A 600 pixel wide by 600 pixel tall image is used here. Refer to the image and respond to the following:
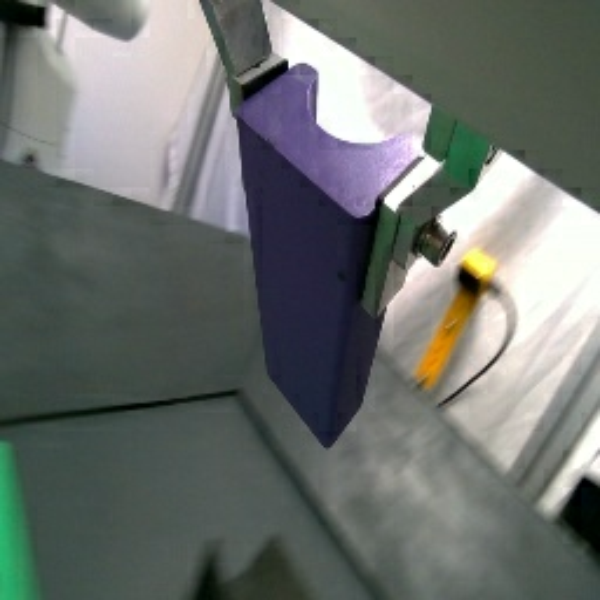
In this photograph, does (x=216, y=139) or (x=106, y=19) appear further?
(x=216, y=139)

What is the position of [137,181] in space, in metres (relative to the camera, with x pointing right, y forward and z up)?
(-0.439, 1.030, 0.256)

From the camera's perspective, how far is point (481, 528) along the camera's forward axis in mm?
458

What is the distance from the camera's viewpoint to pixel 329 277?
5.25 inches

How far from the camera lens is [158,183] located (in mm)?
1070

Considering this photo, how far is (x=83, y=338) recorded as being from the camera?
0.424 m

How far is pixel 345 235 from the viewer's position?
114 mm

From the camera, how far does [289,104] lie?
13.3cm

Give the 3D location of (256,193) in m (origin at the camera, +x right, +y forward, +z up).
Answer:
(-0.014, 0.144, 0.032)

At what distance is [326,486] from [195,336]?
0.813 ft

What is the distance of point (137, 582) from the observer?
0.320 m

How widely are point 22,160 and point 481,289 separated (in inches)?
27.39

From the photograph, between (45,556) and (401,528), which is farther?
(401,528)

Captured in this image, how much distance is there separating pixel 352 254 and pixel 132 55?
1.008 meters

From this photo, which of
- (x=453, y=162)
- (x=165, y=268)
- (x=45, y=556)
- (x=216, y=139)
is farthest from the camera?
(x=216, y=139)

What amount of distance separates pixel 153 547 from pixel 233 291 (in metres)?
0.325

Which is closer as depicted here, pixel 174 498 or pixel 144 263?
pixel 174 498

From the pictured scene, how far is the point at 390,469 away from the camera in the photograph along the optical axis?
1.659 ft

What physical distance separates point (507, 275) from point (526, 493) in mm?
251

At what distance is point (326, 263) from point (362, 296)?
16 millimetres

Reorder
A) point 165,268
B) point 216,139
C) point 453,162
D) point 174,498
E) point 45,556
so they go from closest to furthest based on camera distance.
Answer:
1. point 453,162
2. point 45,556
3. point 174,498
4. point 165,268
5. point 216,139

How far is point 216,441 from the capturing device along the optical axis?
50.2cm

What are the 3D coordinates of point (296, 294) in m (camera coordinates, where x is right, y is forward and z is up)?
(0.002, 0.160, 0.003)
